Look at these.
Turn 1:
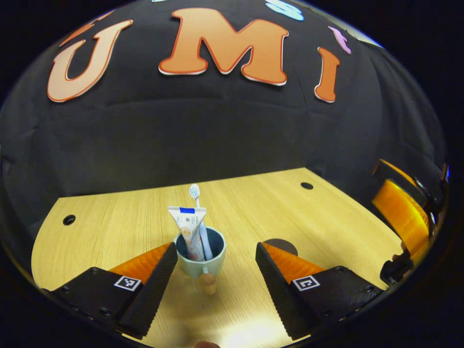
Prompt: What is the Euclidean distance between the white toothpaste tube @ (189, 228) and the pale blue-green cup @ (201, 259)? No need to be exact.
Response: 0.07 m

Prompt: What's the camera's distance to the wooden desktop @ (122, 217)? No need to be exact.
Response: 0.36 m

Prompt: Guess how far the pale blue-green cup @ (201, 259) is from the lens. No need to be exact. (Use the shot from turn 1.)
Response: 0.20 m

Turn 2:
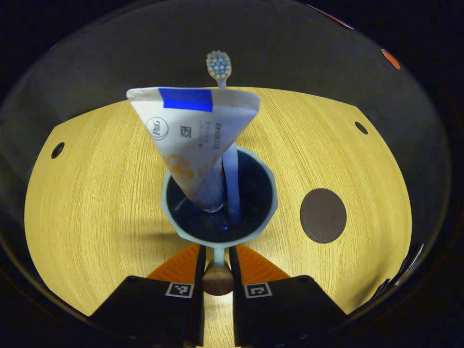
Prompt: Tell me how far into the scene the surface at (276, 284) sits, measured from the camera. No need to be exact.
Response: 0.06 m

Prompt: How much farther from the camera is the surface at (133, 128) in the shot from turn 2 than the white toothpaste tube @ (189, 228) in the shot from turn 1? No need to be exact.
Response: 0.09 m

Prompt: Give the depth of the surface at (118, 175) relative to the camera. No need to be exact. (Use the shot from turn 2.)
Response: 0.22 m

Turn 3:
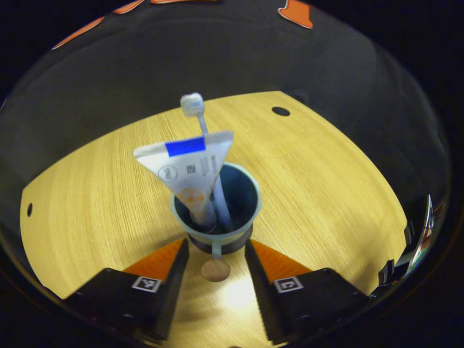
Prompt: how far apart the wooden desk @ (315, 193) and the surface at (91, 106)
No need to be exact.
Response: 0.53 m

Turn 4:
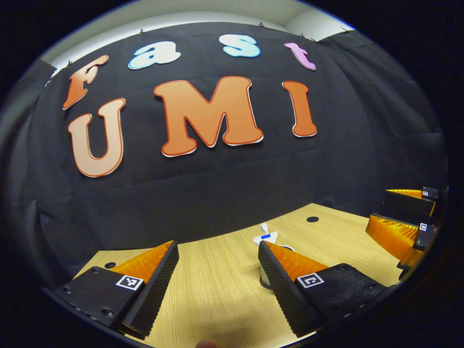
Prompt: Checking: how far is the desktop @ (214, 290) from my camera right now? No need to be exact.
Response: 0.35 m

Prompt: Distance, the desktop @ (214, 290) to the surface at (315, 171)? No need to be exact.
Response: 0.77 m

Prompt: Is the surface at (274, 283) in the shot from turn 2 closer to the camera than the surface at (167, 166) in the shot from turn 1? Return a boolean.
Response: true

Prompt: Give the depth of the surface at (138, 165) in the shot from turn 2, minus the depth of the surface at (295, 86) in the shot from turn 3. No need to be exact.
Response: -0.24 m

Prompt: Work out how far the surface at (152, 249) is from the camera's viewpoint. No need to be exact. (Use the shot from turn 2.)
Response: 0.17 m

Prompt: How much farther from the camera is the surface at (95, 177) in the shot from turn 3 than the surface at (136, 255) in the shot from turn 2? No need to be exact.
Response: 0.10 m

